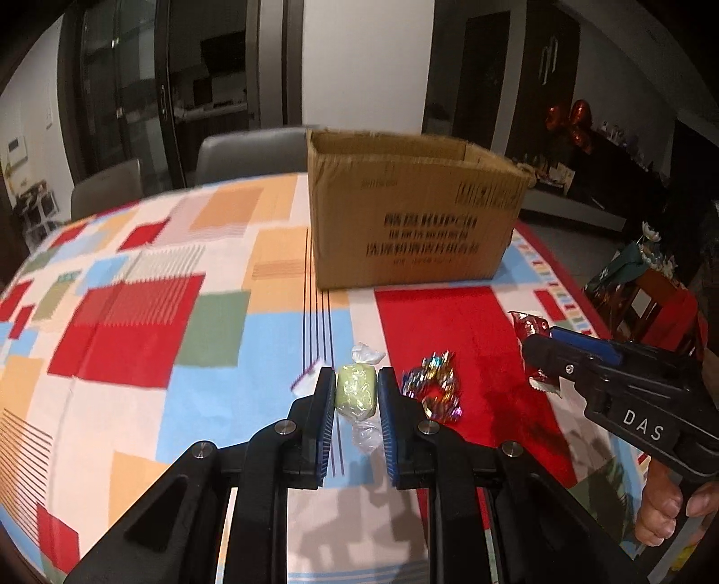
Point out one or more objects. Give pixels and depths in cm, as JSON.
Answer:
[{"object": "tablecloth", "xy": [135, 342], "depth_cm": 24.3}, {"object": "pale green candy", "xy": [356, 395], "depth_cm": 11.4}, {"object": "open cardboard box", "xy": [414, 225], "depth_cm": 26.0}]

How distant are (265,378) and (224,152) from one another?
636 mm

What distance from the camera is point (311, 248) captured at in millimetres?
372

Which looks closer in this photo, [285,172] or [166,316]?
[166,316]

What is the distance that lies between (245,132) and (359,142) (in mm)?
465

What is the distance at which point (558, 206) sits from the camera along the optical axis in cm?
188.9

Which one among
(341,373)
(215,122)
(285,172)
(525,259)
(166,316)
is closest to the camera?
(341,373)

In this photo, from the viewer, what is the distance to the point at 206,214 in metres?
0.449

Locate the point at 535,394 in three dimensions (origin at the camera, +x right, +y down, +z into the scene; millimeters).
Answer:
(180, 89, 225)

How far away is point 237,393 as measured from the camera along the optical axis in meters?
0.219

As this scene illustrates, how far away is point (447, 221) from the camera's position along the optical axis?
261 millimetres

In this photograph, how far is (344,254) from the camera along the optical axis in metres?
0.275

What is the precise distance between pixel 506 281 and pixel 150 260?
0.541 metres

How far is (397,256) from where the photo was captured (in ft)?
0.941

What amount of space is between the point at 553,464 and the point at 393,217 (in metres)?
0.280

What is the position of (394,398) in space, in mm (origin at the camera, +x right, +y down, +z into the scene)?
(14, 34, 95)

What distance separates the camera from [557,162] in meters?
1.818

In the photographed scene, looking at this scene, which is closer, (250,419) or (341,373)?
(341,373)
